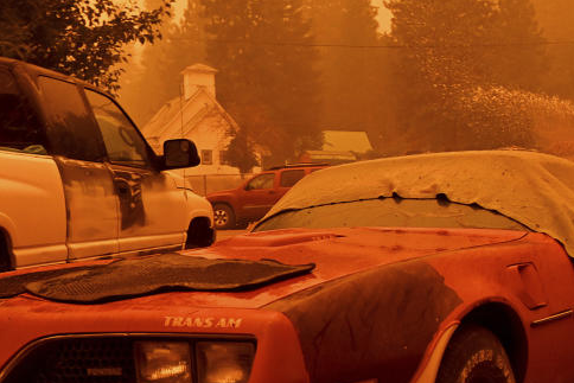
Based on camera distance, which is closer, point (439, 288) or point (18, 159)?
point (439, 288)

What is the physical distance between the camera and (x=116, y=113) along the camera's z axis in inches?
232

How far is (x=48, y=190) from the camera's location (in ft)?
15.4

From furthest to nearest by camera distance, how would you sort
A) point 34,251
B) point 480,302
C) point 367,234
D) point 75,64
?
point 75,64 > point 34,251 > point 367,234 > point 480,302

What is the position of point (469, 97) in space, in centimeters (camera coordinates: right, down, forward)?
(1187, -611, 5216)

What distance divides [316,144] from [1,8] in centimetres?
5210

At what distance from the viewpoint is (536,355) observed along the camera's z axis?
9.82 ft

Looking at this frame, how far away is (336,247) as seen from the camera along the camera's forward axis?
311 cm

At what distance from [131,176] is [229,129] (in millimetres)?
47583

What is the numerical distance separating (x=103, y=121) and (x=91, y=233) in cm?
95

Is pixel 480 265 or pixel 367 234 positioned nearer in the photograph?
pixel 480 265

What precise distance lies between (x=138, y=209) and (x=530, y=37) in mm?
62760

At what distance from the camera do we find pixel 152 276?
2.67m

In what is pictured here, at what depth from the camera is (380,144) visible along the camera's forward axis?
69389 millimetres

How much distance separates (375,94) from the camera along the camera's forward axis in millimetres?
74800

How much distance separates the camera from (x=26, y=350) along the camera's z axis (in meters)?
2.30

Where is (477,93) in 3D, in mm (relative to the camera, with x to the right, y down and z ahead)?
(12529, -6479, 52619)

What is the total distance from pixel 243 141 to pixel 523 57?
24.6m

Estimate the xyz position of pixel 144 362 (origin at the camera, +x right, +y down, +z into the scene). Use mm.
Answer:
(-381, 459, 2183)

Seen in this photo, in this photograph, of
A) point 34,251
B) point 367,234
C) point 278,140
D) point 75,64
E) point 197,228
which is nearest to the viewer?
point 367,234

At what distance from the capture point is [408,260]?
2.67 m

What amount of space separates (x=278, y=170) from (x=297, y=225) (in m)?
18.2
